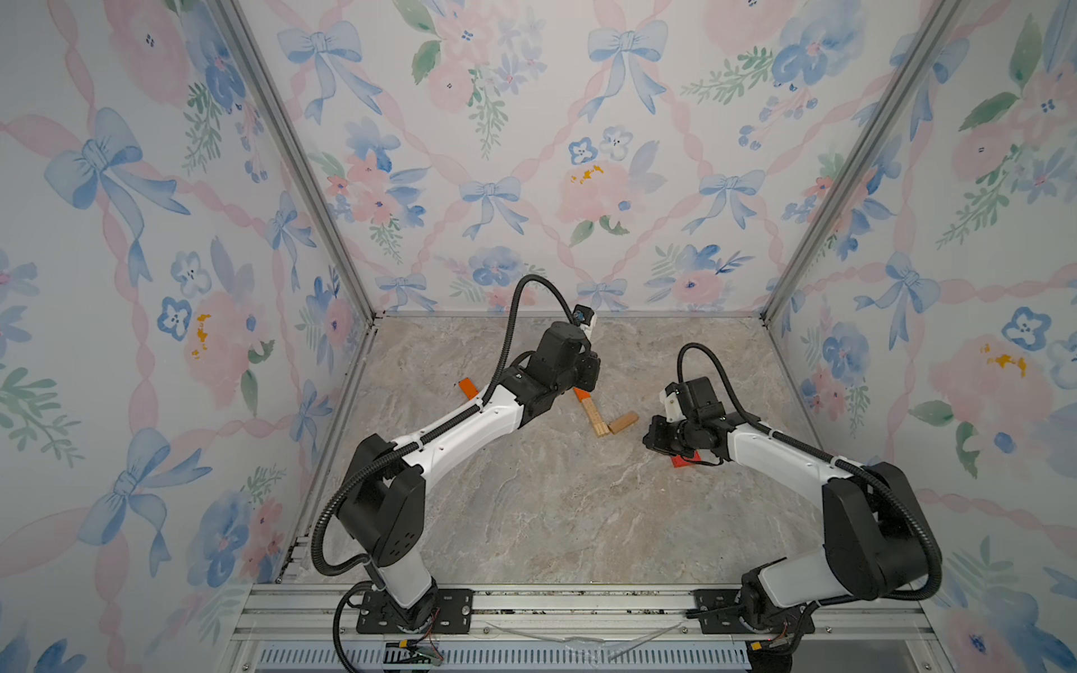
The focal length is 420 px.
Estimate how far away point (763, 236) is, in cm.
106.7
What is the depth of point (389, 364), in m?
1.122
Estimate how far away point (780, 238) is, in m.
1.073
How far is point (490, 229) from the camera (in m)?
1.056
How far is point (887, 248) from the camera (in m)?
0.839
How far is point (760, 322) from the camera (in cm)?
124.9
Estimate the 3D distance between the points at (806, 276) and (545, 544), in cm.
94.9
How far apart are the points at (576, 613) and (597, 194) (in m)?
0.889
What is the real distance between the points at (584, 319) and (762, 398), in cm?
61.5
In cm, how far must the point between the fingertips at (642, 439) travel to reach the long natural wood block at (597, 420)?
12.5
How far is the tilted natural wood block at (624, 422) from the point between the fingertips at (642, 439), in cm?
9.0
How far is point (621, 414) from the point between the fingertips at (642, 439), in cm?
11.2
